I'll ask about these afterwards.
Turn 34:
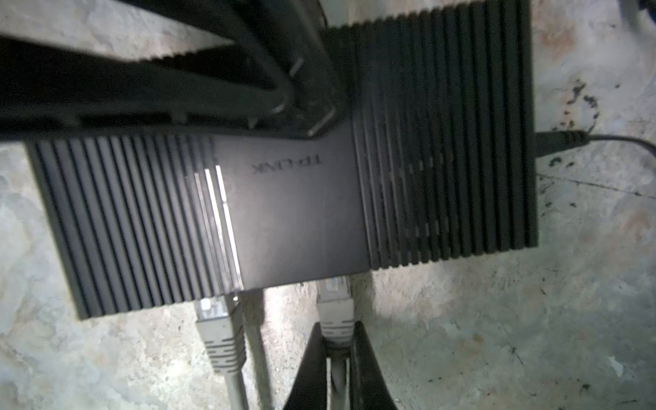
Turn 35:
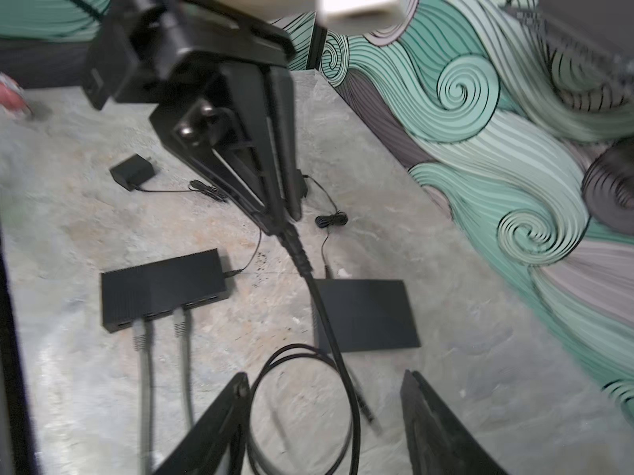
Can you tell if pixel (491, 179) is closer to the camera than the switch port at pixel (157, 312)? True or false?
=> False.
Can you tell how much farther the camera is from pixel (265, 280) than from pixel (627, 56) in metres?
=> 0.175 m.
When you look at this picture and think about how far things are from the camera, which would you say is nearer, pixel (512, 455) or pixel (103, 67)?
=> Pixel (103, 67).
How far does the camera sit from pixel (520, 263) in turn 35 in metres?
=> 0.542 m.
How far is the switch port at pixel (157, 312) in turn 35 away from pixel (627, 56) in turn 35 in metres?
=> 0.571 m.
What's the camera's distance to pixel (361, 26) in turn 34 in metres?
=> 0.062 m.
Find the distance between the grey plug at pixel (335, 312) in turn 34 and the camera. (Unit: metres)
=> 0.080 m.
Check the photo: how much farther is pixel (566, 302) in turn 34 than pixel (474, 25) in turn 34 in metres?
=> 0.038 m.
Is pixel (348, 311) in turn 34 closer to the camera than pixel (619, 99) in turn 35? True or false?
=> True.
